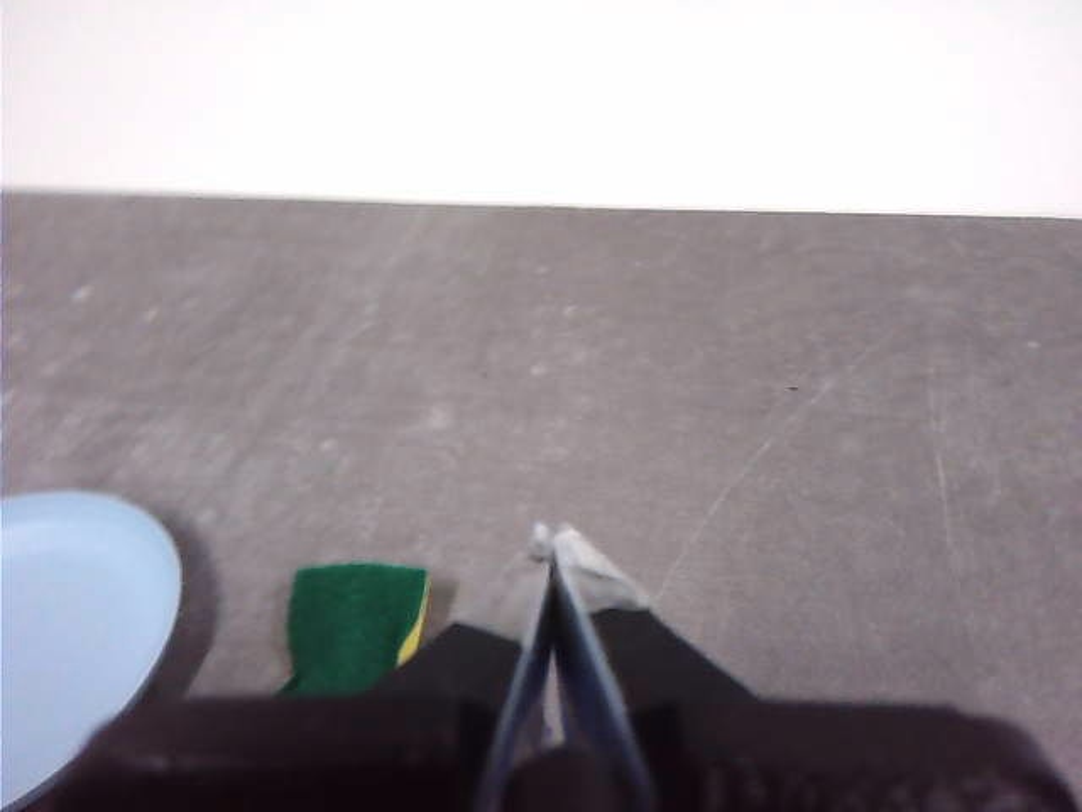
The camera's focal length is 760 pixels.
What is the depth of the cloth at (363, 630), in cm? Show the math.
Real size ≈ 6.4 cm
Opposite edges: (286, 625), (421, 635)
Size in pixels = sqrt((421 - 286)^2 + (635 - 625)^2) = 135 px
Distance = focal length * real size / size in pixels = 760 * 6.4 / 135 = 36.0 cm
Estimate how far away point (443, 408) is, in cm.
53.4
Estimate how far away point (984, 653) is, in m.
0.380
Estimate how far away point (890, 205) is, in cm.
75.7
